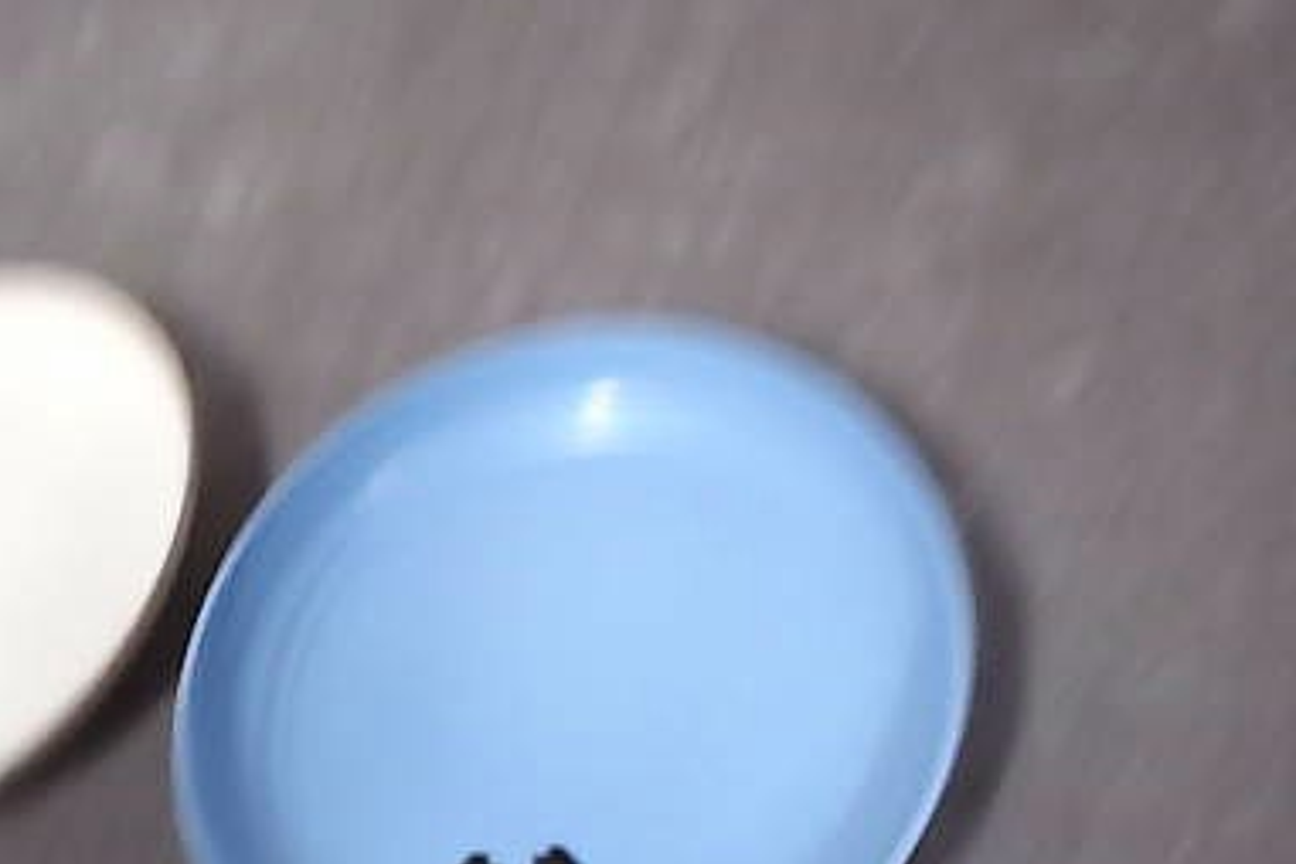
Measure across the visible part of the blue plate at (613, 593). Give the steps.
Physical span ≈ 19.9 cm
Edges: (179, 791), (968, 585)
Span in pixels = sqrt((968 - 179)^2 + (791 - 585)^2) = 815 px
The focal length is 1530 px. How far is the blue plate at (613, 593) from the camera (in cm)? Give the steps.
Depth = focal length * physical span / span in pixels = 1530 * 19.9 / 815 = 37.4 cm
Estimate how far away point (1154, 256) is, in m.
0.408
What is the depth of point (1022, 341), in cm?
40.8
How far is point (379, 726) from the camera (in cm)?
40.2
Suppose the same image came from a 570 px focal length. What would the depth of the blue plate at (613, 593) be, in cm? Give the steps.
Depth = focal length * physical span / span in pixels = 570 * 19.9 / 815 = 13.9 cm
